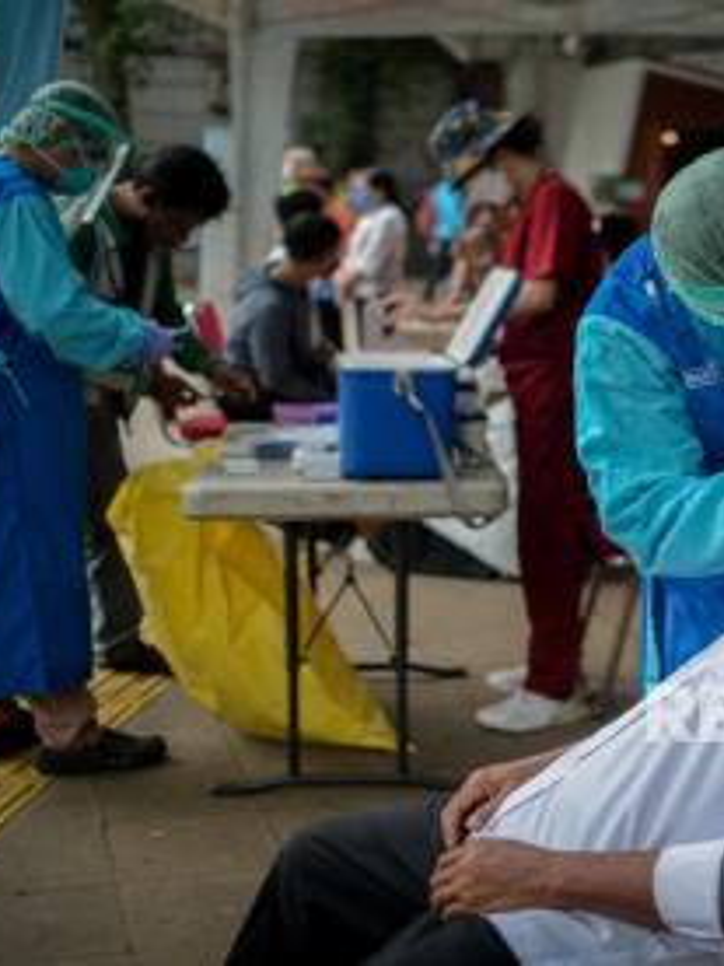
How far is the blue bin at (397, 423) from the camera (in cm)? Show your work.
Opposite edges: (396, 352), (396, 480)
Real span ≈ 29.5 cm
Apparent span = 480 - 352 = 128 px
Focal length ≈ 1540 px
Distance from the camera = focal length · real span / apparent span = 1540 · 29.5 / 128 = 354.9 cm
